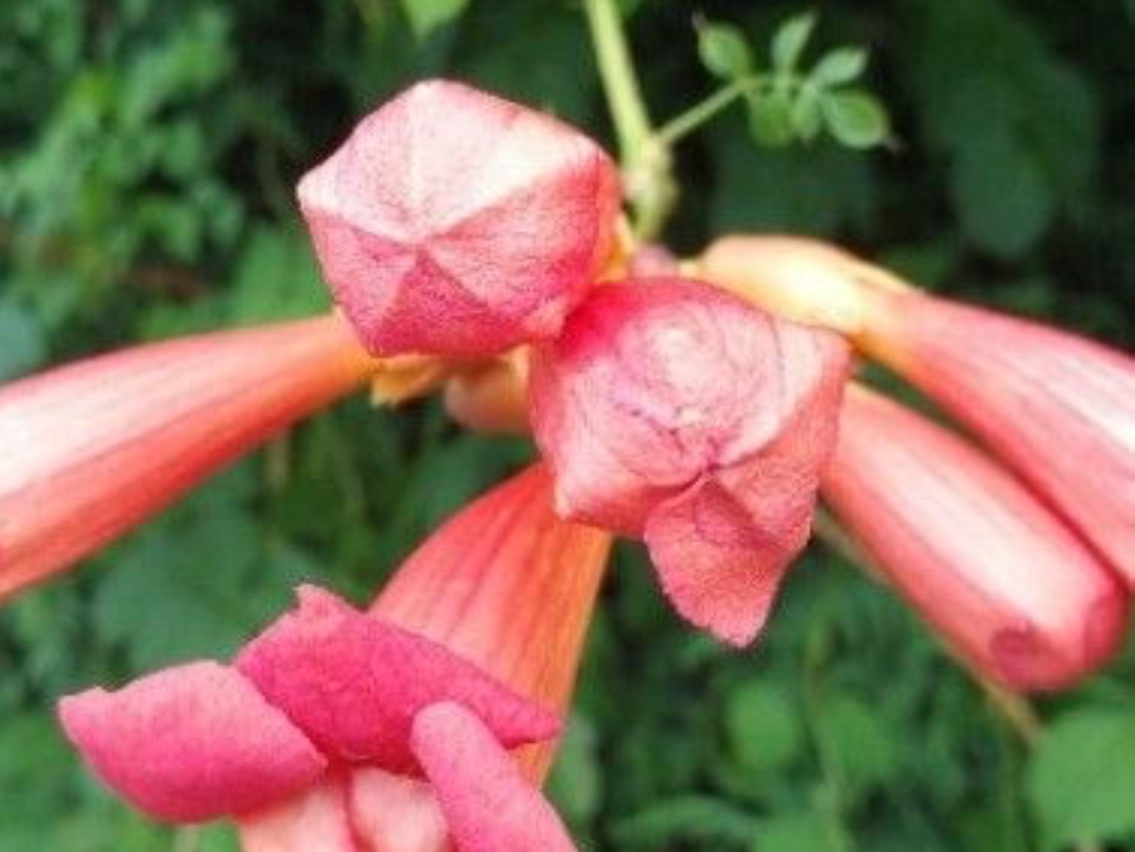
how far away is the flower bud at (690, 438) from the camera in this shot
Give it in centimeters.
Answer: It's 27.6 centimeters away.
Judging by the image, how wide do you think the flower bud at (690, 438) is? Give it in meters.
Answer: Maybe 0.025 meters.
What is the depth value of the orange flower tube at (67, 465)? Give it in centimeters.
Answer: Roughly 31.3 centimeters.
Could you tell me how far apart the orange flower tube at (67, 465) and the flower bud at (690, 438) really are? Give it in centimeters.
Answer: ~6.4 centimeters
